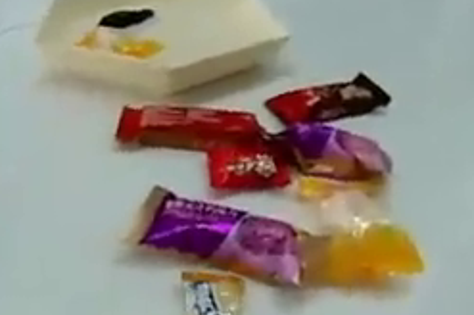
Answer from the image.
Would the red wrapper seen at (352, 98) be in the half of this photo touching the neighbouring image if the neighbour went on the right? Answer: Yes
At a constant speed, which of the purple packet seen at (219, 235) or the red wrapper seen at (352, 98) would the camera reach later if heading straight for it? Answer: The red wrapper
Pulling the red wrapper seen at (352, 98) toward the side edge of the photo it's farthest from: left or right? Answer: Left
